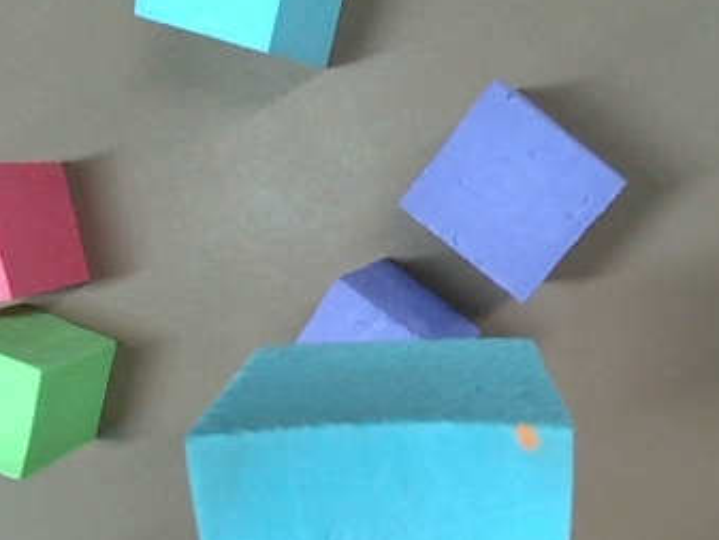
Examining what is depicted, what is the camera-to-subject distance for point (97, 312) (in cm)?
44.2

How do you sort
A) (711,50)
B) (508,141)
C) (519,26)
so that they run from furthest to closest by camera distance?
(519,26), (711,50), (508,141)

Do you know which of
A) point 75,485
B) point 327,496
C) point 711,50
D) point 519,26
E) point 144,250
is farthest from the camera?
point 75,485

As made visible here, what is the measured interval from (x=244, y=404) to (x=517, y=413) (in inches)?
1.71

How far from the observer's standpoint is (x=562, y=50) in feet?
1.16

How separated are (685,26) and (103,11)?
265mm

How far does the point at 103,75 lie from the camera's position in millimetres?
421

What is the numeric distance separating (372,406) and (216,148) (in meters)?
0.30

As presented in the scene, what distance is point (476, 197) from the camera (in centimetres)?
31.3

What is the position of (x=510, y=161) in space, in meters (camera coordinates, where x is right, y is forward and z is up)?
(0.056, 0.307, 0.040)

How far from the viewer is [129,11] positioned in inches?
16.22

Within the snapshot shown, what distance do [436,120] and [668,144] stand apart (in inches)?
3.98

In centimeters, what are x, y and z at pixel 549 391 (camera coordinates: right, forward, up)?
(3.2, 13.5, -2.0)

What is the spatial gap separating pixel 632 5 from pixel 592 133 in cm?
5.3

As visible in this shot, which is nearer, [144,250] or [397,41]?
[397,41]

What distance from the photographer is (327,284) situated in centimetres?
40.0

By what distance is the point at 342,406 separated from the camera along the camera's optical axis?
0.13 metres

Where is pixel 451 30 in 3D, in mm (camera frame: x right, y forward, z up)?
(41, 367, 102)

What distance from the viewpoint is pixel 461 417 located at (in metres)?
0.12

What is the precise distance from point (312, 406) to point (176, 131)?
1.005 ft

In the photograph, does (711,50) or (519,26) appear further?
(519,26)

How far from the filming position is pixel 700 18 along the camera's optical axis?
334mm
